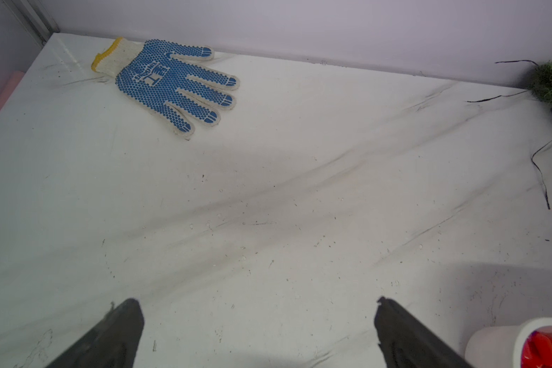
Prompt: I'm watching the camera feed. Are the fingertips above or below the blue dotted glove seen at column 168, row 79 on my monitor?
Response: Below

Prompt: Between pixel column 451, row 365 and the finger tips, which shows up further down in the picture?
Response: Pixel column 451, row 365

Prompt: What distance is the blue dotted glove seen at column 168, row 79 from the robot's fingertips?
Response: Approximately 361 millimetres

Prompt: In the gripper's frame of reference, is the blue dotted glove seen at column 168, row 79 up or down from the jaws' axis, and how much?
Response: 49 millimetres up

